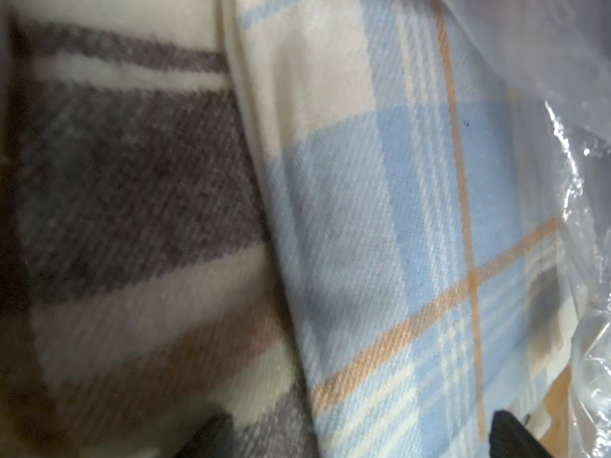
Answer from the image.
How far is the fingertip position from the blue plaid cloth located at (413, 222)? 64 millimeters.
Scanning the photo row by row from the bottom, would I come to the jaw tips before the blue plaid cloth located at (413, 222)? Yes.
